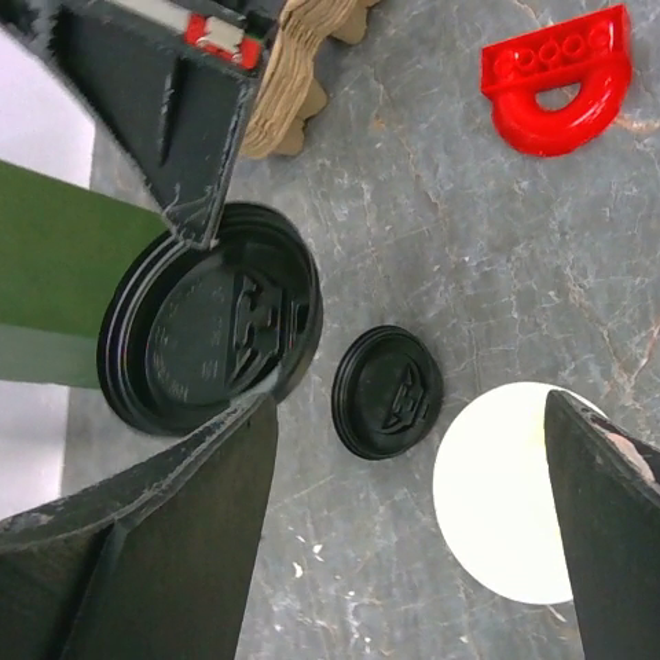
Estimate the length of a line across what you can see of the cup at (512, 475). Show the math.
Actual size: about 8.7 cm
Edge pixels: (493, 590), (528, 382)
Size in pixels = sqrt((528 - 493)^2 + (590 - 382)^2) = 211 px
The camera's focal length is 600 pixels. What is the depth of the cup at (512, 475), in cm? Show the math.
Depth = focal length * actual size / size in pixels = 600 * 8.7 / 211 = 24.7 cm
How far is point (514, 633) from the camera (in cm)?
34.6
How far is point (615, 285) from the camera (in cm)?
35.1
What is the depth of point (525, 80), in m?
0.383
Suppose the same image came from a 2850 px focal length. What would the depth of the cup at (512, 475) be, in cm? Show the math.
Depth = focal length * actual size / size in pixels = 2850 * 8.7 / 211 = 117.5 cm
